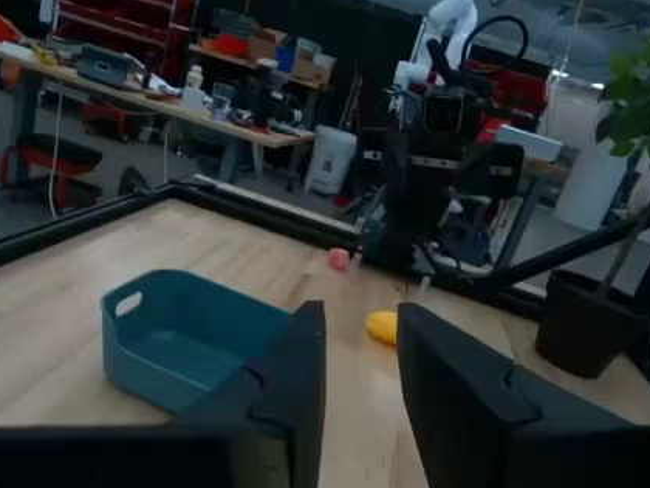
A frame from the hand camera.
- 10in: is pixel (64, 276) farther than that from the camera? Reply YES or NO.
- YES.
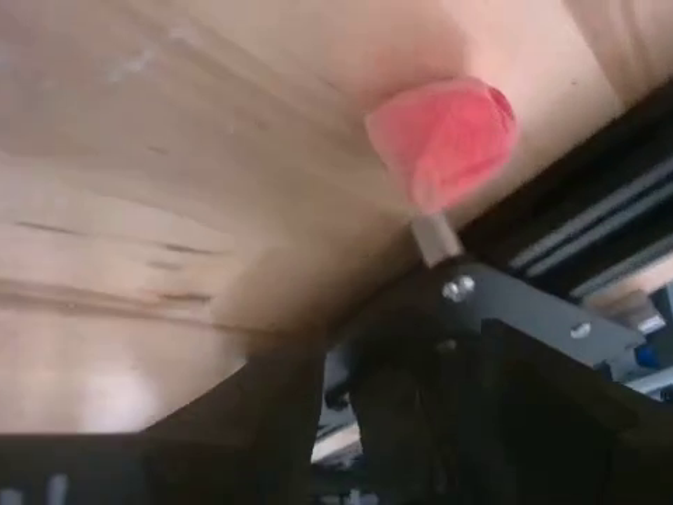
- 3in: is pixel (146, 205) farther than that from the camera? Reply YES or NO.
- YES.
